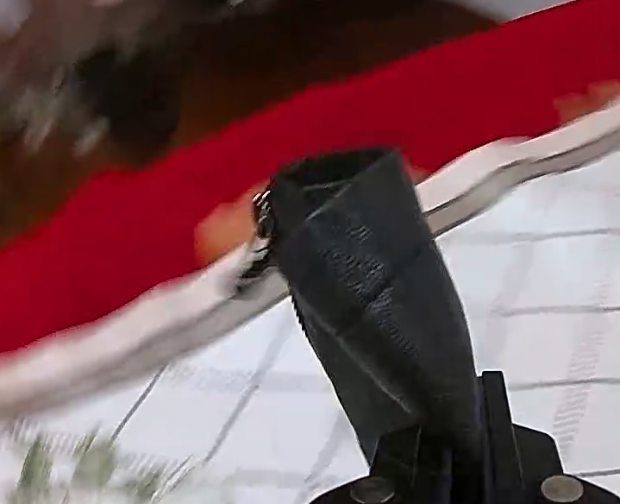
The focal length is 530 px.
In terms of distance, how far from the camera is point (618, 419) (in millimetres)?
264

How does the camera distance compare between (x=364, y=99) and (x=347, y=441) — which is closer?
(x=347, y=441)

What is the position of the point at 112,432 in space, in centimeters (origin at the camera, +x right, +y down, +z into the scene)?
(-12.9, 10.9, 30.6)

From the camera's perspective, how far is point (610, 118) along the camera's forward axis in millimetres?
426

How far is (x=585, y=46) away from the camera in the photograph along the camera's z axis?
52.0 centimetres

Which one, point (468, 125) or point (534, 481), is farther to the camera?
point (468, 125)

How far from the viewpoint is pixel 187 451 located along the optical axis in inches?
11.68

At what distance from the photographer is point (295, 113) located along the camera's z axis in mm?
445

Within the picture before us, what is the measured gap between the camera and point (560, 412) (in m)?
0.28

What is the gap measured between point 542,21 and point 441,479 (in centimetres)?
62.3

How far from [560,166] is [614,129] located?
0.09 m

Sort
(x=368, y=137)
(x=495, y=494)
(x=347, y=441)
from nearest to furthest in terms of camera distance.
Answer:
1. (x=495, y=494)
2. (x=347, y=441)
3. (x=368, y=137)

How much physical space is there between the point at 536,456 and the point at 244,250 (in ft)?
0.94

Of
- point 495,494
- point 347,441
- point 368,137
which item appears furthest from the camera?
point 368,137

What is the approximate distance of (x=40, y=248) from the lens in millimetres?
379

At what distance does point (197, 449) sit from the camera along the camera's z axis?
0.30m

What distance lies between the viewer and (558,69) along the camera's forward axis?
491 millimetres

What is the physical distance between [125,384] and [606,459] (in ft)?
0.96

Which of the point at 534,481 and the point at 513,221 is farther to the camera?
the point at 513,221

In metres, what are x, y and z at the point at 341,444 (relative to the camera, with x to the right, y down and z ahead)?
(0.014, 0.108, 0.288)

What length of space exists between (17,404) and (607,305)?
40.8 cm

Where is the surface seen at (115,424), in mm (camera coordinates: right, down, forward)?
(-128, 105, 310)

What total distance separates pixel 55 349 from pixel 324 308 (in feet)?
0.99
